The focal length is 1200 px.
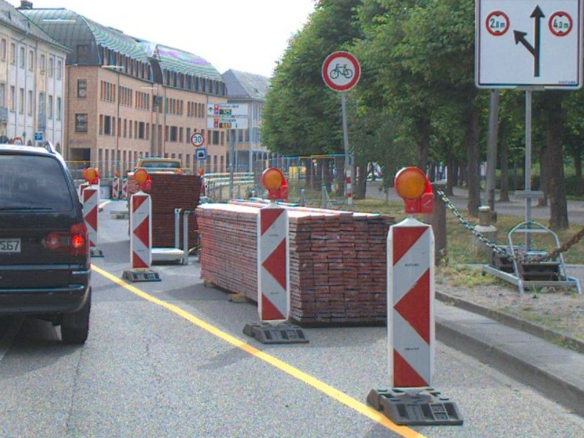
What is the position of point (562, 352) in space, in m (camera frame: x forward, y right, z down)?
(9.41, 2.07, 0.98)

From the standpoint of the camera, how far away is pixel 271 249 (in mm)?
11336

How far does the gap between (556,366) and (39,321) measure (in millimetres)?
4487

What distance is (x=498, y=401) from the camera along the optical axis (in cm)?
825

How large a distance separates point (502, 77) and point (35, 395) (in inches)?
316

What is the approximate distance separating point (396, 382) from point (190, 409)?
1.36 metres

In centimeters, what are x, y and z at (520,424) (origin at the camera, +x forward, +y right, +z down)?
(751, 139, 119)

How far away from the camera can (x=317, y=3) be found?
57338 millimetres

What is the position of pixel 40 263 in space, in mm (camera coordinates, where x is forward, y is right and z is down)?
(9559, -2023, 341)

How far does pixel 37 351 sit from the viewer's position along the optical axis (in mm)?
10289

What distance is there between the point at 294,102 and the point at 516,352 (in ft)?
176

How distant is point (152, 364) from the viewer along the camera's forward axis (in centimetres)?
966

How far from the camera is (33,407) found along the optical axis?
7.83m

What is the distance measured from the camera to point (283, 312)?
11.3 meters

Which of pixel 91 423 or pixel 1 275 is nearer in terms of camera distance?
pixel 91 423

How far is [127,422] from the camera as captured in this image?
24.3ft

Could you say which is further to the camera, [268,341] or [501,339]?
[268,341]

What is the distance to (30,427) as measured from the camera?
23.7 feet

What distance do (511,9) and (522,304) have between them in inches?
156

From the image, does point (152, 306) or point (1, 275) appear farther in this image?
point (152, 306)

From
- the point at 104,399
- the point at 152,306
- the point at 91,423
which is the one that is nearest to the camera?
the point at 91,423

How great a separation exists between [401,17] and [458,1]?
6.68 metres

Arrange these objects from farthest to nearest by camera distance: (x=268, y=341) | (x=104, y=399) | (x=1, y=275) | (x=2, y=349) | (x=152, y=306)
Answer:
1. (x=152, y=306)
2. (x=268, y=341)
3. (x=2, y=349)
4. (x=1, y=275)
5. (x=104, y=399)
